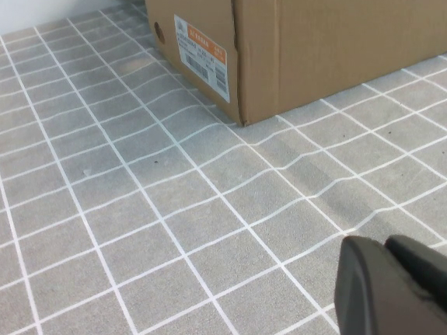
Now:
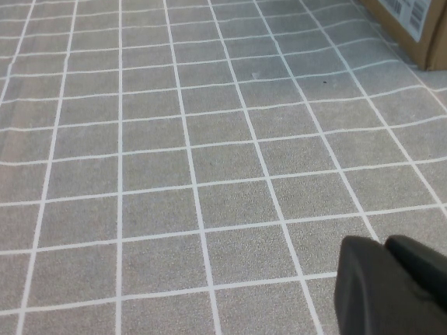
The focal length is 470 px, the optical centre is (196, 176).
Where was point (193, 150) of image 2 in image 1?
[31, 279]
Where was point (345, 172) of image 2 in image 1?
[189, 256]
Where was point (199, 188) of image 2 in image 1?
[43, 324]
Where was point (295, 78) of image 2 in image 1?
[127, 164]
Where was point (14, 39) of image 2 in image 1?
out of view
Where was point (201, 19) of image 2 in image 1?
[23, 122]
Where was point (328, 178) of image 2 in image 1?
[174, 268]
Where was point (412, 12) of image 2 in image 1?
[216, 76]
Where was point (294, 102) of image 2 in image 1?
[129, 191]
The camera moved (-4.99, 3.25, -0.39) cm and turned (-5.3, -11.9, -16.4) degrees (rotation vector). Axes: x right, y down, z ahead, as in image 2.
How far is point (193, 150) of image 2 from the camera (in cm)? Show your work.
In image 1: (31, 279)
Lens distortion: small
Corrected for the turn = (31, 279) rotated by (5.3, 11.9, 16.4) degrees = (120, 197)
Parallax in x = 120 − 193 = -73 px
Pixels from centre = 120 − 196 = -76 px
Depth = (focal length × move right − pixels from centre × move ahead) / parallax = (470 × (-4.99) − (-76) × (-0.39)) / (-73) = (-2345.3 − 29.64) / (-73) = -2374.94 / (-73) = 32.5 cm
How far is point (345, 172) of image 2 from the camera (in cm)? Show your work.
In image 1: (189, 256)
Lens distortion: small
Corrected for the turn = (189, 256) rotated by (5.3, 11.9, 16.4) degrees = (270, 222)
Parallax in x = 270 − 345 = -75 px
Pixels from centre = 270 − 196 = 74 px
Depth = (focal length × move right − pixels from centre × move ahead) / parallax = (470 × (-4.99) − 74 × (-0.39)) / (-75) = (-2345.3 − (-28.86)) / (-75) = -2316.44 / (-75) = 30.9 cm
